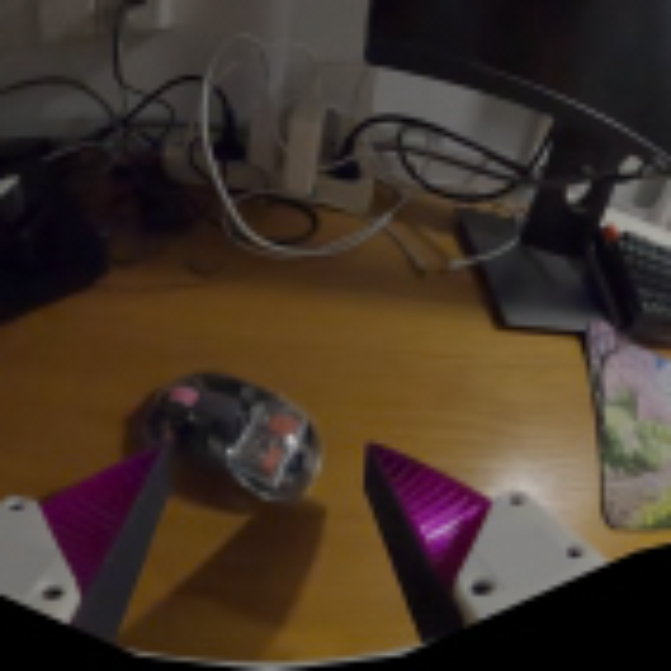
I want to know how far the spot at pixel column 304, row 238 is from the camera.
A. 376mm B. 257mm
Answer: A.
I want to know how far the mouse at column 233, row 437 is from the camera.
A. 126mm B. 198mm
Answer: B.
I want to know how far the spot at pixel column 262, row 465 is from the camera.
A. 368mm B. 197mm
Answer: B.
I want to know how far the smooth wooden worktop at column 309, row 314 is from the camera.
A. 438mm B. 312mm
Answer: B.
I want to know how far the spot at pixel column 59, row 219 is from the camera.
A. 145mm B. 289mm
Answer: B.
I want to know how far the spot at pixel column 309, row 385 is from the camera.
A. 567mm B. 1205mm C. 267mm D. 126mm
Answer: C.
